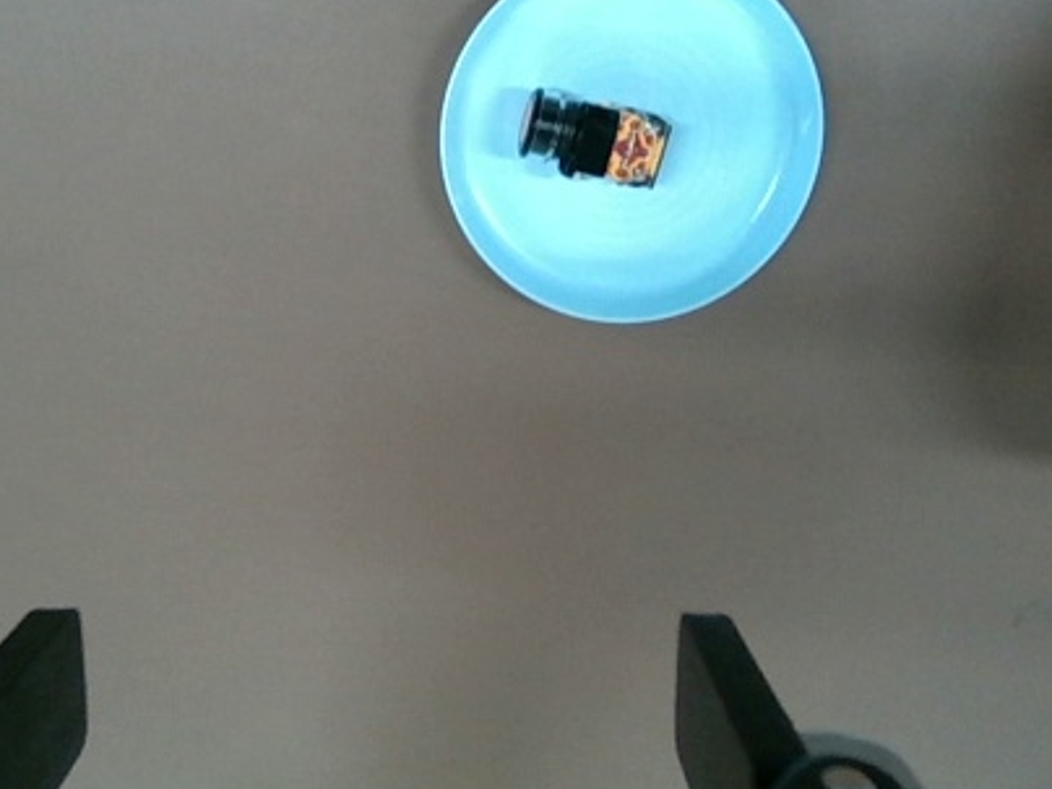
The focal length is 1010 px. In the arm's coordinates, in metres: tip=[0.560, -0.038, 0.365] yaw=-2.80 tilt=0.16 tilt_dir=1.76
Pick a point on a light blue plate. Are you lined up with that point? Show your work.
Light blue plate: pixel (652, 27)
Spot straight below the gripper: (440, 230)
Error right in the picture ≈ 0.105 m
Error up in the picture ≈ 0.101 m
Picture right, in the arm's axes = (cos(yaw), sin(yaw)) = (cos(-2.80), sin(-2.80)) = (-0.942, -0.335)
Picture up, in the arm's axes = (-sin(yaw), cos(yaw)) = (0.335, -0.942)
Move = error right · picture right + error up · picture up = 0.105 · (-0.942, -0.335) + 0.101 · (0.335, -0.942) = (-0.065, -0.130) m
Goal = tip + move = (0.560, -0.038) + (-0.065, -0.130) = (0.495, -0.168) m
Length of the move = √((-0.065)² + (-0.130)²) = 0.145 m
Lined up (within 0.02 m)? 0.145 ≥ 0.02, so no
